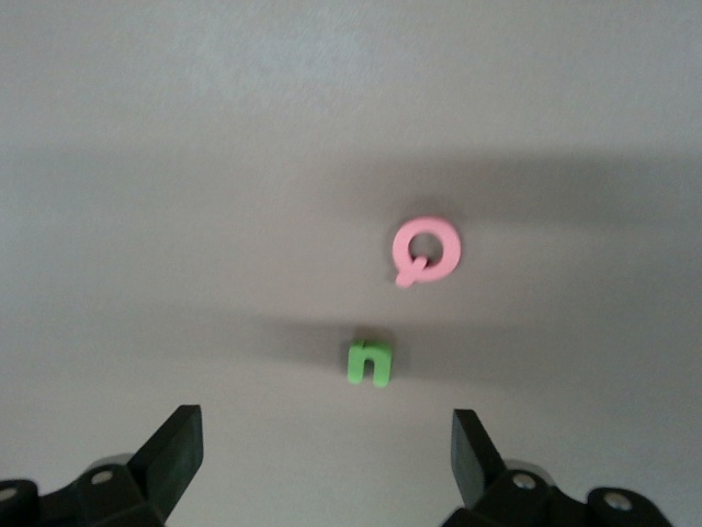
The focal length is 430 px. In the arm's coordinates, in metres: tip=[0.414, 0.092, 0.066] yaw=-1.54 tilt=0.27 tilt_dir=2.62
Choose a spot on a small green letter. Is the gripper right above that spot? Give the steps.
Small green letter: pixel (376, 351)
Spot straight below the gripper: (354, 339)
Error right in the image ≈ 0.013 m
Error up in the image ≈ -0.004 m
Image right, in the arm's axes = (cos(yaw), sin(yaw)) = (cos(-1.54), sin(-1.54)) = (0.031, -1.000)
Image up, in the arm's axes = (-sin(yaw), cos(yaw)) = (1.000, 0.031)
Move = error right * image right + error up * image up = 0.013 * (0.031, -1.000) + (-0.004) * (1.000, 0.031) = (-0.004, -0.013) m
New position = tip + move = (0.414, 0.092) + (-0.004, -0.013) = (0.410, 0.079) m
Distance to move = sqrt((-0.004)^2 + (-0.013)^2) = 0.014 m
Lined up (within 0.02 m)? 0.014 < 0.02, so yes
